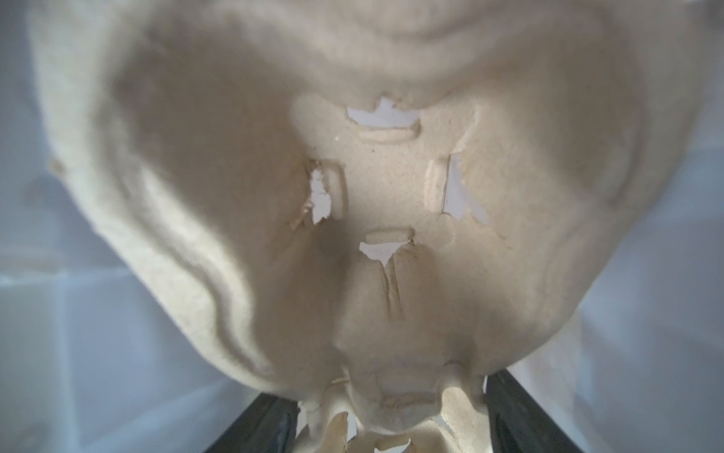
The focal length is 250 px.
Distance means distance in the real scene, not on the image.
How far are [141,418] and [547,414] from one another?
0.447m

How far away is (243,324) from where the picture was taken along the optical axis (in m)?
0.063

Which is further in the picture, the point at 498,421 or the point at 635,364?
the point at 635,364

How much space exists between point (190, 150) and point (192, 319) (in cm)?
3.6

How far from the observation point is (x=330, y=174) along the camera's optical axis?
3.26 inches

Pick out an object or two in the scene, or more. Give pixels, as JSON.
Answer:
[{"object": "tan pulp cup carrier", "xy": [391, 196]}]

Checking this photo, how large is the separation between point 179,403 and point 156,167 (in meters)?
0.400

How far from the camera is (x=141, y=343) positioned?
30.3 centimetres

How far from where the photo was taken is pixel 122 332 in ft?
0.982

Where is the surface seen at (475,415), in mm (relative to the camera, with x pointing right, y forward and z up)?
(25, 70, -46)

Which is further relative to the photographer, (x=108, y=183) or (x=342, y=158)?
(x=342, y=158)

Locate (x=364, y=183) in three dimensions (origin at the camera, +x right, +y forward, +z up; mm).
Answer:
(-6, 85, 17)

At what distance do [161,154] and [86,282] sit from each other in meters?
0.386

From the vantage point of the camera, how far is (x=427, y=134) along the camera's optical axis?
74mm

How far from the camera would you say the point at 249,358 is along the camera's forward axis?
66mm

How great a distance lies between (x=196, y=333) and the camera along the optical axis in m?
0.060

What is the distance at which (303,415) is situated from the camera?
0.274 feet

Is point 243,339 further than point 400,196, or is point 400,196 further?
point 400,196
